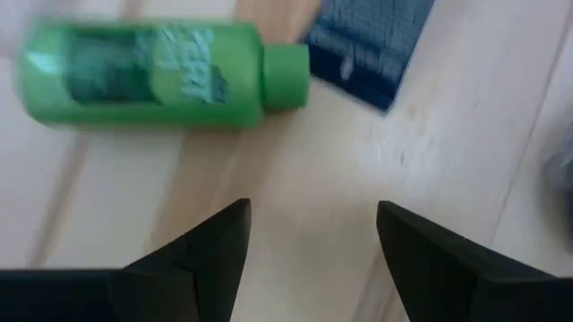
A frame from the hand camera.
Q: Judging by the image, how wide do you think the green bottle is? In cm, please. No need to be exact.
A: 3
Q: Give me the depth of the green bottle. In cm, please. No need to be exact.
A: 10
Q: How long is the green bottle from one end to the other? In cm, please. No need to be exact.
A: 10
